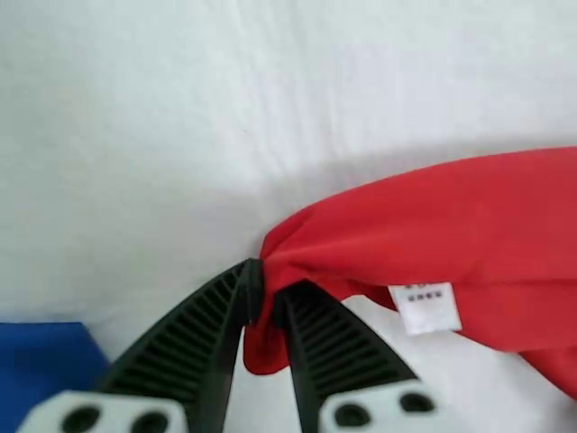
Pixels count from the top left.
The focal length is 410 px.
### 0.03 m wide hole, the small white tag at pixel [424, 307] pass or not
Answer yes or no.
Yes.

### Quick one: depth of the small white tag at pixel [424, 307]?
Roughly 13 cm.

